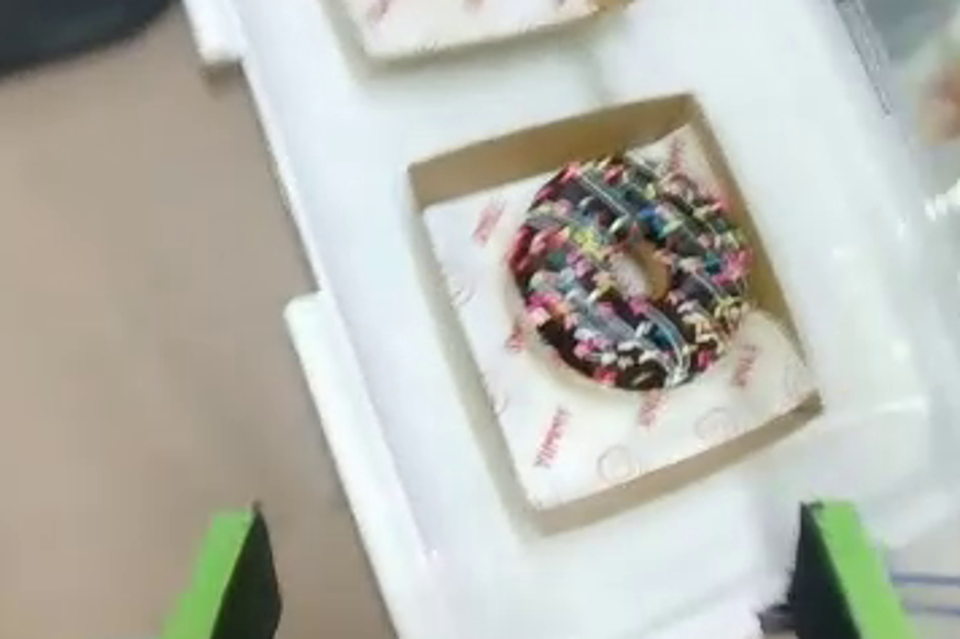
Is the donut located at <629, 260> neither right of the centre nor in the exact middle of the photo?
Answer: no
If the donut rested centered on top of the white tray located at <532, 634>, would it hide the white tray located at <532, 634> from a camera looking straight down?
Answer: no
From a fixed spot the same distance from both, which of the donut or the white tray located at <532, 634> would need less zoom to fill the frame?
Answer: the white tray
